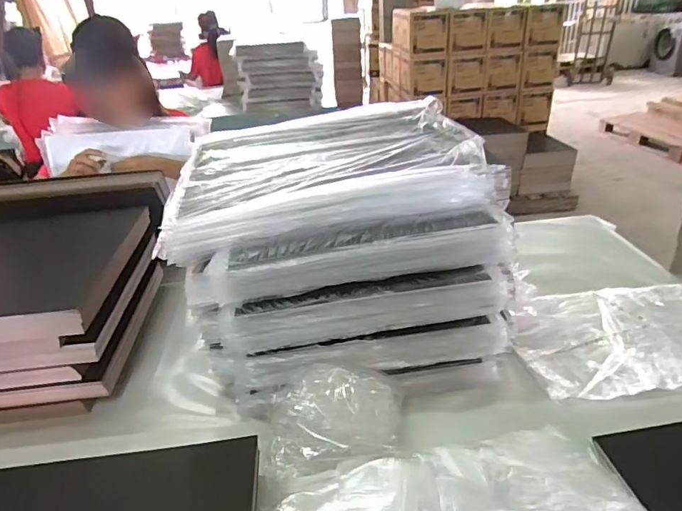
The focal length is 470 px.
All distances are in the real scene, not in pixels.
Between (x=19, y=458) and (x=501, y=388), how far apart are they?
80.4cm

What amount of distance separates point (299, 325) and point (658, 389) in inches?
22.42

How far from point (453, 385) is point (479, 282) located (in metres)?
0.19

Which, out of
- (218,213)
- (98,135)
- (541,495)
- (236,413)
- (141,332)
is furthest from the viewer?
(98,135)

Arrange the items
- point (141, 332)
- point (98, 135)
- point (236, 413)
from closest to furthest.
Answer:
point (236, 413)
point (141, 332)
point (98, 135)

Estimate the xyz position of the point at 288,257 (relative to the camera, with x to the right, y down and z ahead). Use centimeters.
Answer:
(-7.2, 0.2, 65.0)

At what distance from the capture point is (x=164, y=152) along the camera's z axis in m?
1.40

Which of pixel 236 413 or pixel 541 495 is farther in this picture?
pixel 236 413

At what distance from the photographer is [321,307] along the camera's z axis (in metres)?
0.69

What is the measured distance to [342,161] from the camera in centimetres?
82.1

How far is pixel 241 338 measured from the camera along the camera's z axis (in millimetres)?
689

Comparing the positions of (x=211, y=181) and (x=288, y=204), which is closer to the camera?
(x=288, y=204)

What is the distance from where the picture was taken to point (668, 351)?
785 millimetres

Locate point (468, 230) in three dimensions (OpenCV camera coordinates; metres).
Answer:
(0.180, -0.036, 0.663)

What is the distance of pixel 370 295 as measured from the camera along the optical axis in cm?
70.1

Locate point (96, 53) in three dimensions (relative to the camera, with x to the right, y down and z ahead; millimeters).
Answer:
(-703, -581, 1360)

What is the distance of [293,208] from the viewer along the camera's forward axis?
27.40 inches

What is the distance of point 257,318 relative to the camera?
0.68m

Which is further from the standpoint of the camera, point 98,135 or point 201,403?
point 98,135

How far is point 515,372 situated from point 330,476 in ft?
1.22

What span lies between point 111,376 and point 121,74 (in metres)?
1.02

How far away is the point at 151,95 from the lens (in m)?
1.55

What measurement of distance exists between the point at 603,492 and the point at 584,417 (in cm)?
14.2
